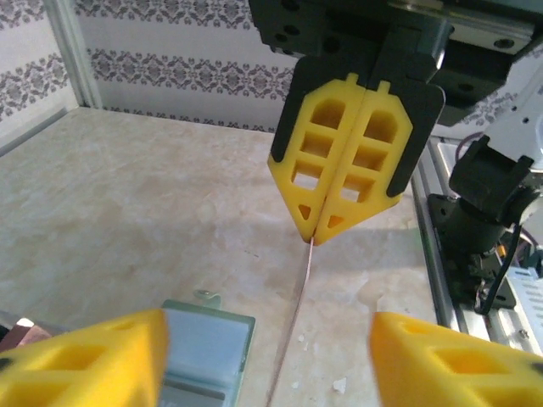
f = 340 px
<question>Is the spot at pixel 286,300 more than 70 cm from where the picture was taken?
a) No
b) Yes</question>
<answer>a)</answer>
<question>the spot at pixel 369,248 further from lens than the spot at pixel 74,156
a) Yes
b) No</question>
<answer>b)</answer>
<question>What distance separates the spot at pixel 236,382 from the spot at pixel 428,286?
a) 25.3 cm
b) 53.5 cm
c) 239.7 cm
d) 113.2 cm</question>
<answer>a)</answer>
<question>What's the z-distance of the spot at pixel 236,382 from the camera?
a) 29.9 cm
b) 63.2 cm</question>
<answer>a)</answer>
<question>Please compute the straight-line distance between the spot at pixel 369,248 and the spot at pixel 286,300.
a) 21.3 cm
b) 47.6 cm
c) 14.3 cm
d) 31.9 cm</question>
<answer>c)</answer>
